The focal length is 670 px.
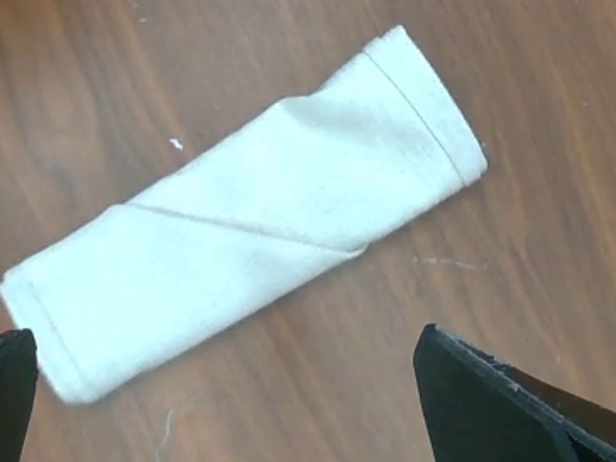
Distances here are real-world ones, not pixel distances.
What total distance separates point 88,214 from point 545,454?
0.316m

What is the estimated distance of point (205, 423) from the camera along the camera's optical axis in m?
0.360

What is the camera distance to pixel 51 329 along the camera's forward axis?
1.093 ft

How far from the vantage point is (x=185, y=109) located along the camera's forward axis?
37.1cm

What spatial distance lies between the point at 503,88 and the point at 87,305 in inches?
9.95

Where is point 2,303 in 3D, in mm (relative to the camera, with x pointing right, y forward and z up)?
(-173, 359, -41)

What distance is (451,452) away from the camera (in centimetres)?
13.0

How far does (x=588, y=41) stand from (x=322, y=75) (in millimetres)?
145

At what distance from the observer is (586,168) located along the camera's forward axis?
0.379 m

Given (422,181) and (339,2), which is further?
(339,2)

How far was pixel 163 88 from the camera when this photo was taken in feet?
1.219

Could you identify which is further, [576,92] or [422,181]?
[576,92]

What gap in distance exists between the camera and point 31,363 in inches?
5.50

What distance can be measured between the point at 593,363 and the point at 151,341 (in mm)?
236

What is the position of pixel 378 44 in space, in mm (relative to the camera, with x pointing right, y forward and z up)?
(34, 345, 93)

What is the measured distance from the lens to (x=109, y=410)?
14.10 inches

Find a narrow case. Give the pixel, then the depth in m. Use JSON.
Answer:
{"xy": [251, 227], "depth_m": 0.347}
